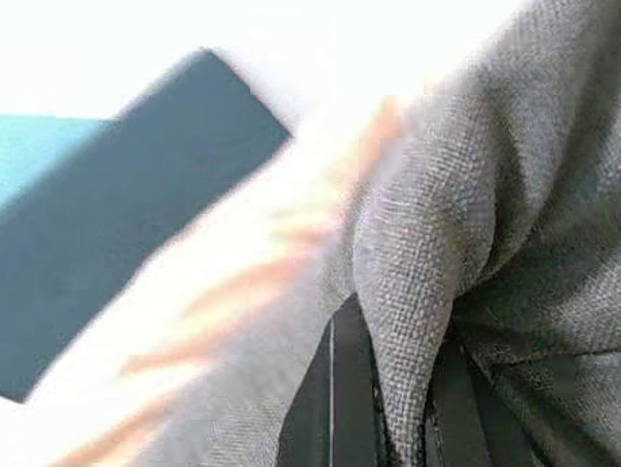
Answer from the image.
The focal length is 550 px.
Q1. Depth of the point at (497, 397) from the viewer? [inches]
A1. Approximately 2.9in.

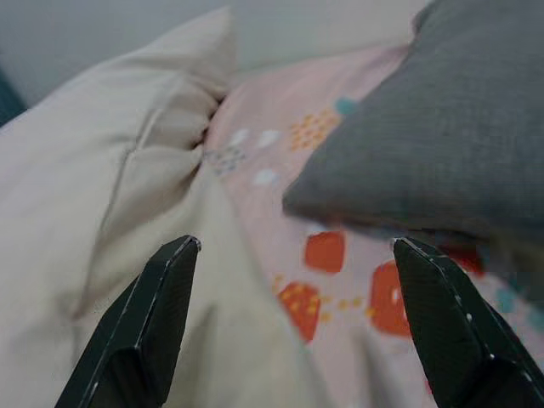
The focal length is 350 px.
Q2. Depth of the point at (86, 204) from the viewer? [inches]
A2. Approximately 6.9in.

